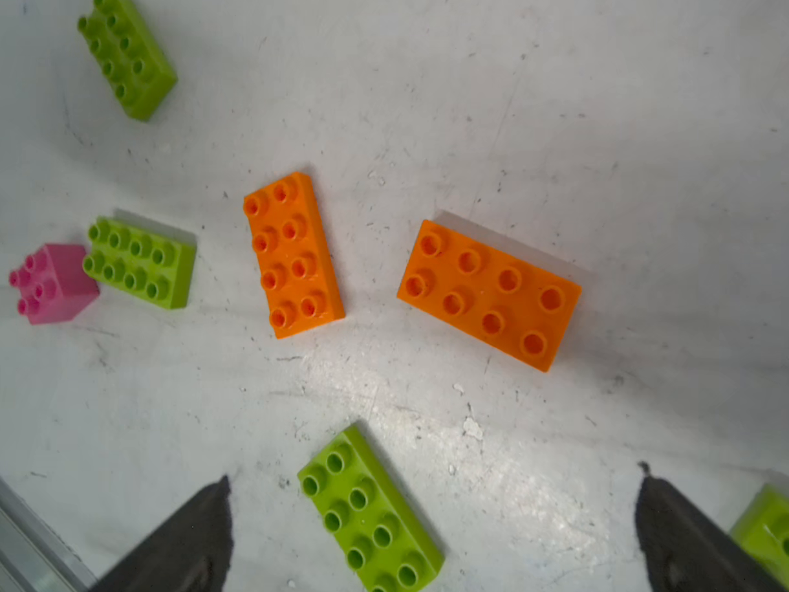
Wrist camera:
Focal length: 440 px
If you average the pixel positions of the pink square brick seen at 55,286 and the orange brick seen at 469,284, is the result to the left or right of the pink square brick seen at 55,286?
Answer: Right
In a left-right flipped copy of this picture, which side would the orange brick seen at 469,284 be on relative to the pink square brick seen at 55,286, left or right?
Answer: Left
